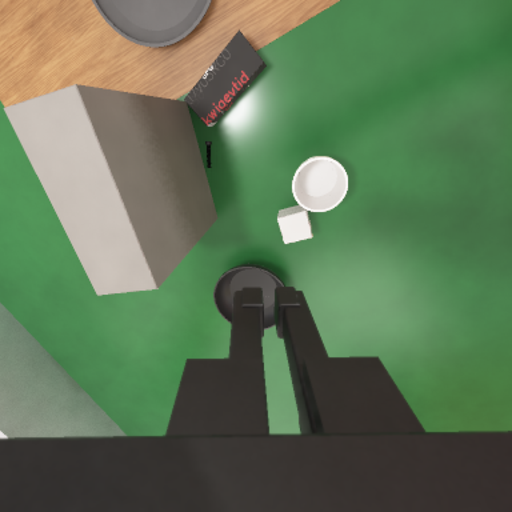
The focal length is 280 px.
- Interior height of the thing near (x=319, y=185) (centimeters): 5
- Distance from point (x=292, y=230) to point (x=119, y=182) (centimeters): 23
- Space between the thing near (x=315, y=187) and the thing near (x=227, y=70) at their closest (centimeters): 11
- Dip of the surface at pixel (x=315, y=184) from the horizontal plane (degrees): 0
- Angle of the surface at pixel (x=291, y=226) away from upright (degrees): 90
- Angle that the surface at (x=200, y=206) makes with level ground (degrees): 90
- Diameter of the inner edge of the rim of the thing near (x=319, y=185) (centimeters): 6
